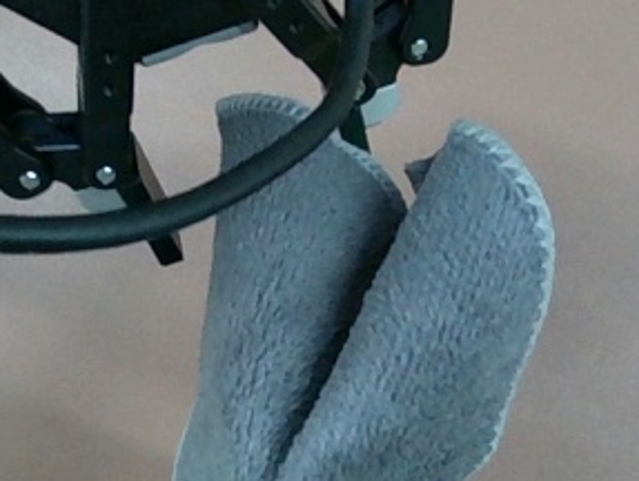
Operator: I'm trying to figure out if the spot at (381, 368) or the spot at (181, 341) is closer to the camera. Which?
Robot: The spot at (381, 368).
Operator: Can you measure the spot at (181, 341) to the spot at (548, 384) (m)?
Robot: Approximately 0.209 metres.
Operator: When you look at this picture and think about how far things are from the camera, which would you say is nearer, the spot at (23, 357) or the spot at (542, 283)?
Robot: The spot at (542, 283).
Operator: How far would I have to move to get from the spot at (156, 281) to the spot at (23, 357) in a straight line (m)?
Robot: Approximately 0.090 metres.
Operator: For this image, determine the depth of the spot at (397, 277). Use m.
Robot: Approximately 0.160 metres.
Operator: In this picture, how far from the camera is the spot at (156, 281) (m)?
Robot: Approximately 0.504 metres.
Operator: What's the length of the vector from the spot at (381, 368) to the spot at (542, 283) (m)?
Robot: Approximately 0.033 metres.
